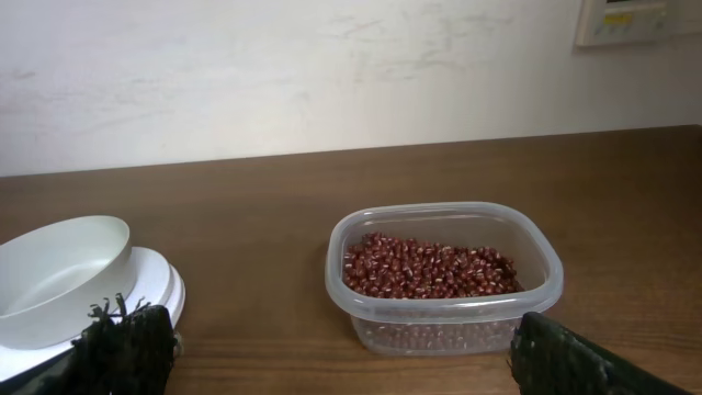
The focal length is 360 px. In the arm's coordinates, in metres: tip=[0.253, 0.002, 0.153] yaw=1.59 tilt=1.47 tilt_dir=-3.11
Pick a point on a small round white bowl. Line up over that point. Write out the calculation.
Small round white bowl: at (64, 268)
Going straight down, the gripper lands: below the picture
Offset right in the picture ≈ -0.277 m
Offset up in the picture ≈ 0.180 m
Picture right, in the arm's axes = (cos(yaw), sin(yaw)) = (cos(1.59), sin(1.59)) = (-0.019, 1.000)
Picture up, in the arm's axes = (-sin(yaw), cos(yaw)) = (-1.000, -0.019)
Move = offset right × picture right + offset up × picture up = -0.277 × (-0.019, 1.000) + 0.180 × (-1.000, -0.019) = (-0.175, -0.280) m
New position = tip + move = (0.253, 0.002) + (-0.175, -0.280) = (0.078, -0.278) m
Distance to move = √((-0.175)² + (-0.280)²) = 0.330 m
Lined up already (within 0.02 m)? 0.330 ≥ 0.02, so no
